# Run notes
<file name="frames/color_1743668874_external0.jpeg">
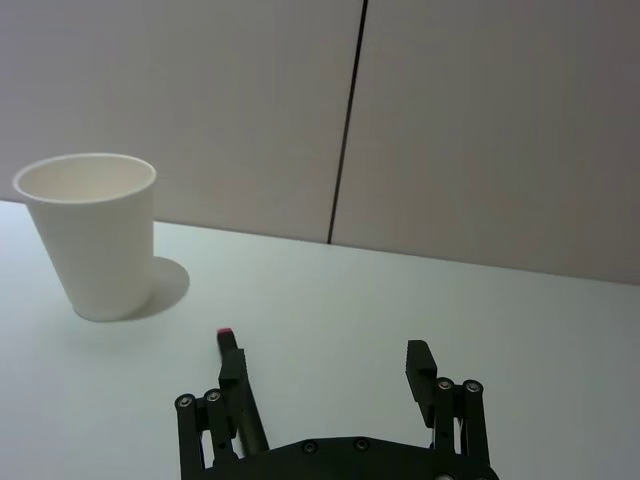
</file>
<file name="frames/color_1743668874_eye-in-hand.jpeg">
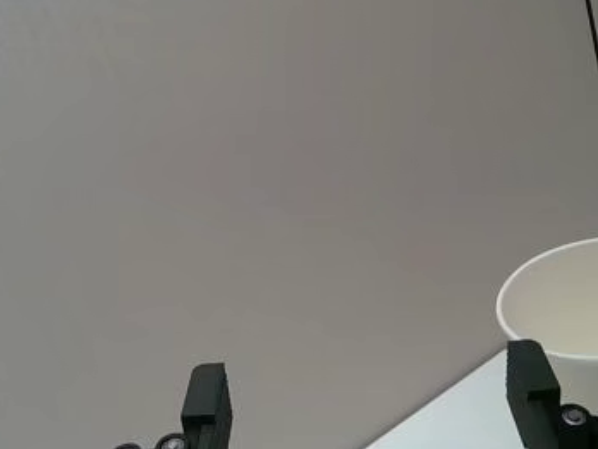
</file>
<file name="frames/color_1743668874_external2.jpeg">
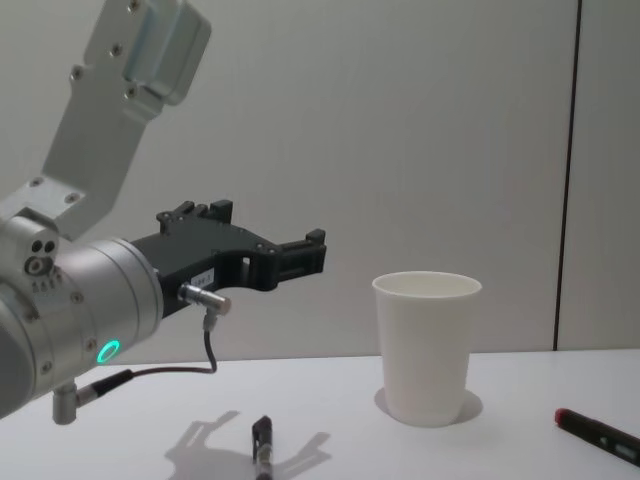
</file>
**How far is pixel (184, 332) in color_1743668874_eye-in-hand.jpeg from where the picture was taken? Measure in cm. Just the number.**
33.8

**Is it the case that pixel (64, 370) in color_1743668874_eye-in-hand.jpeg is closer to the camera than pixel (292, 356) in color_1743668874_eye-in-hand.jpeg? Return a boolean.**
true

